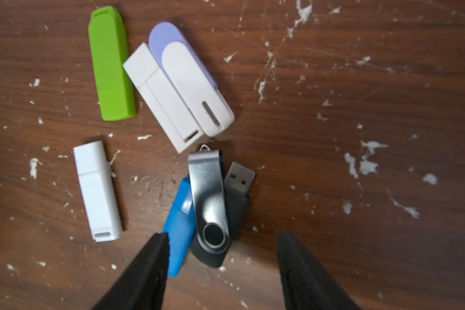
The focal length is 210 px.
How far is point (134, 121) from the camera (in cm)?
13.0
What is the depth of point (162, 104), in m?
0.115
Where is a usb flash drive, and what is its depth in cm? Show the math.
Location: (89, 154)
Opposite edges: (82, 195), (113, 189)
Apparent span = sqrt((113 - 82)^2 + (195 - 189)^2) = 32 px
True span ≈ 2.0 cm
Distance = focal length * true span / apparent span = 210 * 2.0 / 32 = 13.1 cm
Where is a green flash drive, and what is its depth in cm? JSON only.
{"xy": [106, 26], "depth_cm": 12.3}
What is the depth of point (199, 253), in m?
0.112
